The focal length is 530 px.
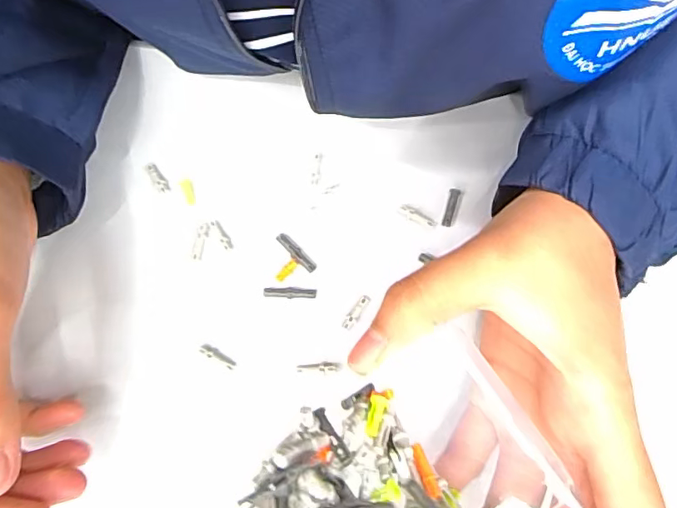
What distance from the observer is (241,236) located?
26.0 cm

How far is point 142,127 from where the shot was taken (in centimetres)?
28.1

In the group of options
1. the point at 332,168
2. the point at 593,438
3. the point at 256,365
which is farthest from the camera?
the point at 332,168

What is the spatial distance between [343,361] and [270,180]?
9.7 centimetres

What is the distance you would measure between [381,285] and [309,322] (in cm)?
3.9

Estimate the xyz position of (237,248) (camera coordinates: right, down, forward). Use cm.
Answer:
(-4.9, -0.3, 25.8)

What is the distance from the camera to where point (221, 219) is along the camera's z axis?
261 mm

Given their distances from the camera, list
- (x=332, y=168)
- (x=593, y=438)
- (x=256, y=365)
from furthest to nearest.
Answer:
(x=332, y=168)
(x=256, y=365)
(x=593, y=438)

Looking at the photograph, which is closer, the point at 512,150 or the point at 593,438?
the point at 593,438

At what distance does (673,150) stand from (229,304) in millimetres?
196

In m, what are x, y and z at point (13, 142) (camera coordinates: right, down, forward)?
(-0.128, -0.044, 0.208)

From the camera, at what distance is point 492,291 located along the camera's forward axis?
0.550 feet

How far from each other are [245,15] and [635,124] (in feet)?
0.480

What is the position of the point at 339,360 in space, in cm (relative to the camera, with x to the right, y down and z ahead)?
(0.0, 4.9, 24.3)

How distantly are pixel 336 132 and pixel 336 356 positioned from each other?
4.52 inches

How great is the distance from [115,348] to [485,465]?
17.4 cm

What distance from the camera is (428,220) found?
26.1 cm

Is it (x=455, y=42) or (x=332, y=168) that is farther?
(x=332, y=168)

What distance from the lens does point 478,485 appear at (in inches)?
7.87

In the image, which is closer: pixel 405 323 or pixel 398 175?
pixel 405 323

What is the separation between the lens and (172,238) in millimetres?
263

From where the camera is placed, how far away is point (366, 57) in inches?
7.13

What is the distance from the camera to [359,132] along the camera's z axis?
276mm
